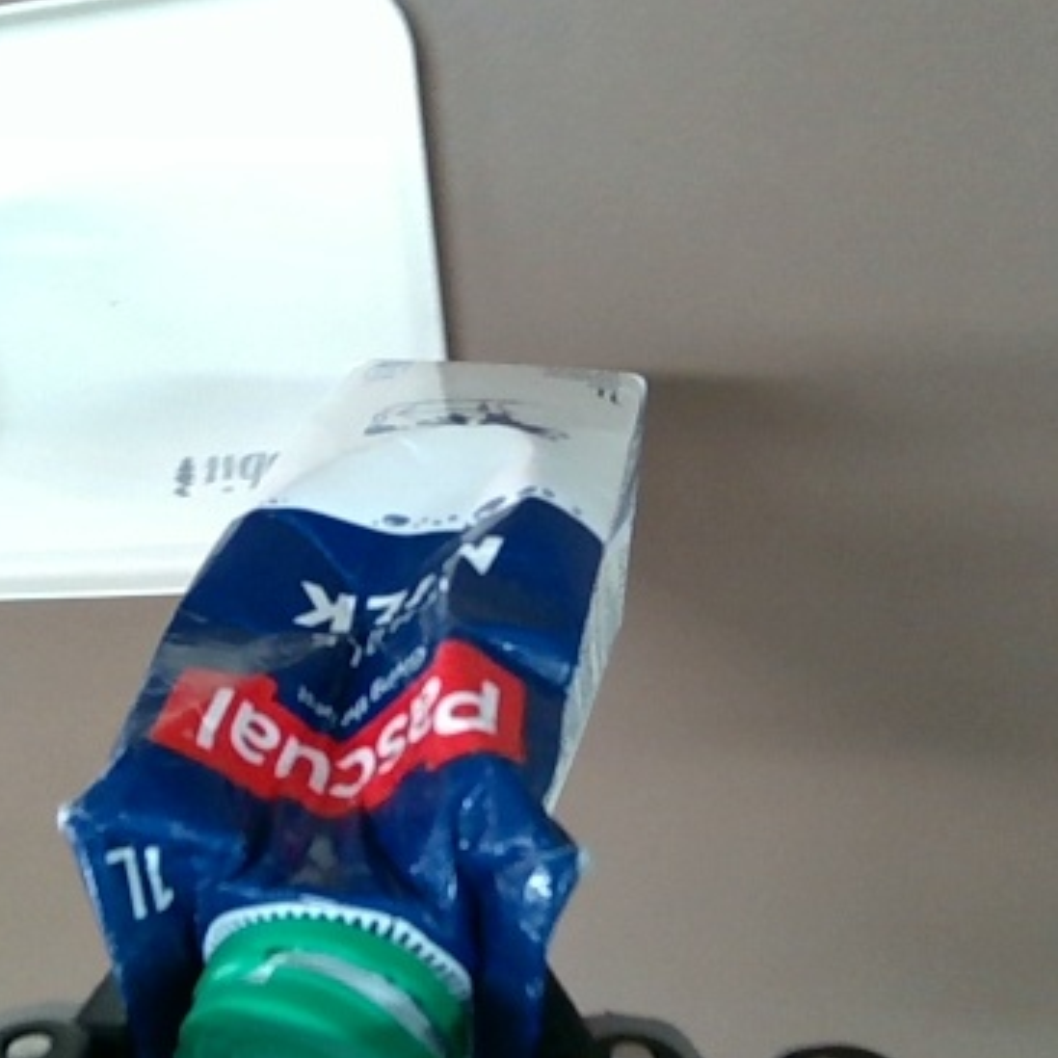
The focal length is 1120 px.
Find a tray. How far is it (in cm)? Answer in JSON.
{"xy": [157, 189], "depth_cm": 40.7}
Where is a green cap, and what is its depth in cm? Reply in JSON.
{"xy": [322, 1036], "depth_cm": 11.0}
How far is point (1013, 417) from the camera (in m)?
0.383
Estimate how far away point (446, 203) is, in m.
0.392
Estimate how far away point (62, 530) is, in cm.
46.6
